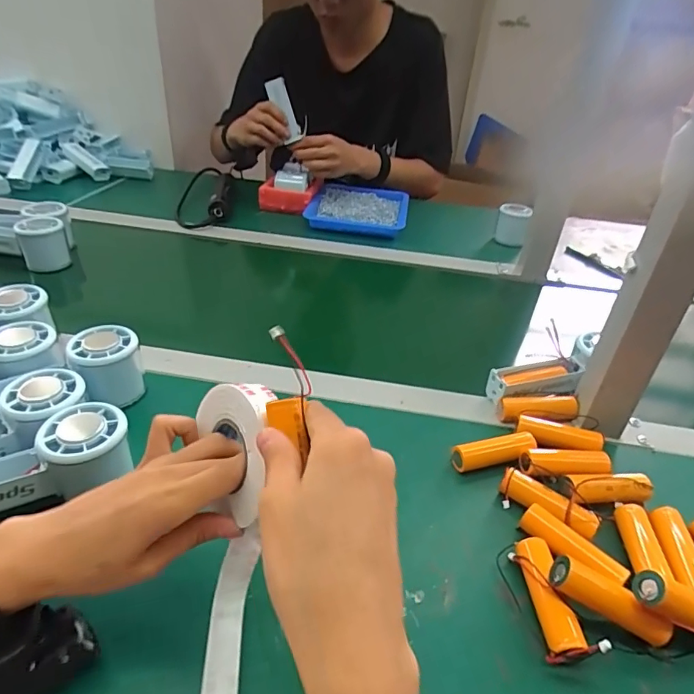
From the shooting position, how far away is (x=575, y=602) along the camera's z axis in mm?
302

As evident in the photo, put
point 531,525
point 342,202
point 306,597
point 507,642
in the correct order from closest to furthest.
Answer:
point 306,597
point 507,642
point 531,525
point 342,202

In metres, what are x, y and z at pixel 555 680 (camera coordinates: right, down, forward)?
(0.121, 0.194, 0.283)

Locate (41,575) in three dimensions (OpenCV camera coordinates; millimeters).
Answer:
(-152, 114, 242)

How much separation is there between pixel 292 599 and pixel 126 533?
0.114 meters

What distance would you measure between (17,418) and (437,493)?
319 mm

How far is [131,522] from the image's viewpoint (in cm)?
24.1

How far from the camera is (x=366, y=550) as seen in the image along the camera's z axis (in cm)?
18.1

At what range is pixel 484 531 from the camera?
1.197 ft

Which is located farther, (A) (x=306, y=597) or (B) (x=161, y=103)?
(B) (x=161, y=103)

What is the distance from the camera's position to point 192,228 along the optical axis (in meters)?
0.787

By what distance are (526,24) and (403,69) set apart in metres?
1.641

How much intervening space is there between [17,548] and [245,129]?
0.779 meters

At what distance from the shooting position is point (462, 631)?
0.303 metres

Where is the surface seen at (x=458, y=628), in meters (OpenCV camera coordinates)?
(0.070, 0.176, 0.304)

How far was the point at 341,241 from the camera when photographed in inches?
31.50

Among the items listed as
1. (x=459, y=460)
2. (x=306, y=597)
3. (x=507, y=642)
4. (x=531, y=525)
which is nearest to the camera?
(x=306, y=597)

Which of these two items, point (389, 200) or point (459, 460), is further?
point (389, 200)

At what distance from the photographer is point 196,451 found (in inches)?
11.10

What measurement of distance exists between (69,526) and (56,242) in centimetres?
50.7

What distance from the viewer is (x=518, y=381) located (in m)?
0.474

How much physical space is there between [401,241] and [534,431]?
46.9cm
